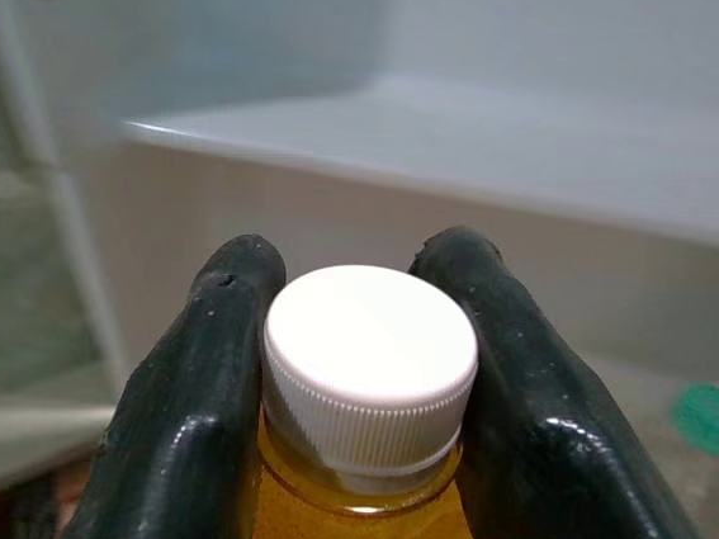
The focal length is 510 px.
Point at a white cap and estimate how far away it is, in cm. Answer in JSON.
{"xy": [370, 368], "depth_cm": 6.2}
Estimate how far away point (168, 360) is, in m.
0.06
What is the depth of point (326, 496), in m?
0.07
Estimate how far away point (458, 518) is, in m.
0.07
